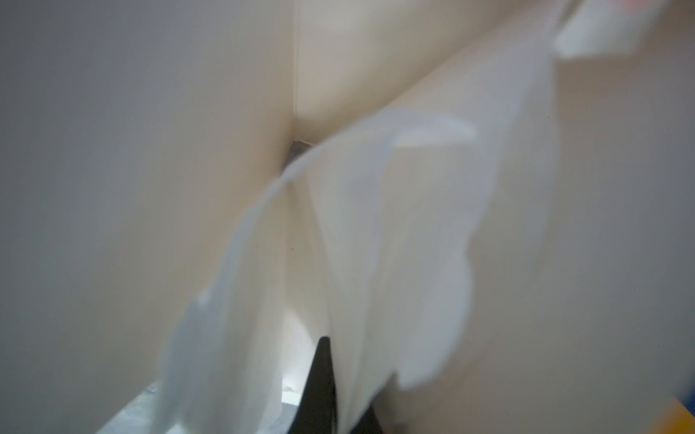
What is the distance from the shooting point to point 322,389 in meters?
0.068

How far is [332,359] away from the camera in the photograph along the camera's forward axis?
7.9cm

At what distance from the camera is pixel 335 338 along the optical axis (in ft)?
0.292

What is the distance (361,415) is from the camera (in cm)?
6.0

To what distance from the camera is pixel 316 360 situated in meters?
0.079

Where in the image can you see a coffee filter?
[395, 245]

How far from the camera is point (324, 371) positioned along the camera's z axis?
0.074m

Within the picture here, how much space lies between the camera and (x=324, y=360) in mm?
78
